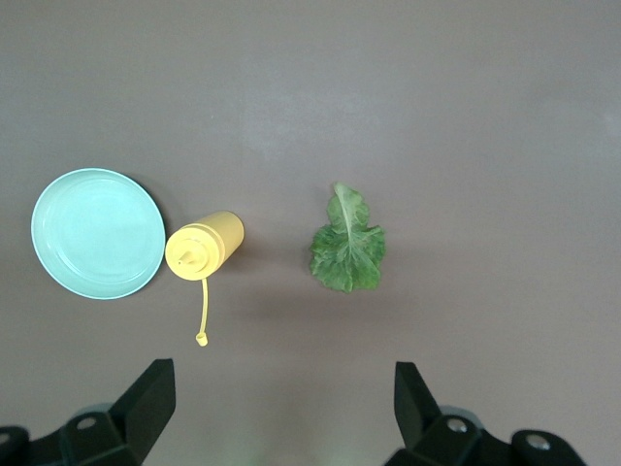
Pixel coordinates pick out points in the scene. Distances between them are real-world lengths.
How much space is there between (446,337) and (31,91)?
2.429 feet

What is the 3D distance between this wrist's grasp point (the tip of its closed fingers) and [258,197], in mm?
433

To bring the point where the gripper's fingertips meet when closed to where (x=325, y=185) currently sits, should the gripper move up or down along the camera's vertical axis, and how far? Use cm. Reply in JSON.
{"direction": "up", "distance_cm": 13.4}

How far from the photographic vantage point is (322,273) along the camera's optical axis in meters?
0.588

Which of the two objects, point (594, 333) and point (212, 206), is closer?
point (212, 206)

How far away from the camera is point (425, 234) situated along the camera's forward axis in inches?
23.13

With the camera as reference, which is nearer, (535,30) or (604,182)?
(535,30)

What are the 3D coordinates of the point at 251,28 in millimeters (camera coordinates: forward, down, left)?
(535, -296, 88)

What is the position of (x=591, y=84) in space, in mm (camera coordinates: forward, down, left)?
(553, -223, -414)

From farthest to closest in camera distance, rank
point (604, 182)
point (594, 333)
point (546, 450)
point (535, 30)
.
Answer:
1. point (594, 333)
2. point (604, 182)
3. point (535, 30)
4. point (546, 450)

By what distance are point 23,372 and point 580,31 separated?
1.016m

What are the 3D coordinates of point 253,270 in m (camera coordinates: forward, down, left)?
(0.593, 0.056, 0.093)

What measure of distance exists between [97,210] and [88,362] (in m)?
0.257

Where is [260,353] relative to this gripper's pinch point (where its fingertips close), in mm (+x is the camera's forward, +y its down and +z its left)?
(452, 136, 75)

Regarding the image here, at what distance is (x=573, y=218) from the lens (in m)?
0.585

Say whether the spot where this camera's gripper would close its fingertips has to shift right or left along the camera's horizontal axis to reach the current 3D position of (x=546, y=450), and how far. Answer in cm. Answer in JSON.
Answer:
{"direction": "right", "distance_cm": 6.9}

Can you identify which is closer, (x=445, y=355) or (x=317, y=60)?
(x=317, y=60)

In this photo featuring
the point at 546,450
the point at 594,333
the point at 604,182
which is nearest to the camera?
the point at 546,450

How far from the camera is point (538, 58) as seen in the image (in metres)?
0.547

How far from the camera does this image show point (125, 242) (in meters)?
0.575

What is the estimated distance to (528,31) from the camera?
0.541m

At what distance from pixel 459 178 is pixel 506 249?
0.138 m

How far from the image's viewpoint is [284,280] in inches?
23.49

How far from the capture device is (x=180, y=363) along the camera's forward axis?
0.617 meters

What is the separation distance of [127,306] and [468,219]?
0.557m

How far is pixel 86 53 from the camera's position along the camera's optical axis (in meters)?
0.538

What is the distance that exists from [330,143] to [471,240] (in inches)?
10.54
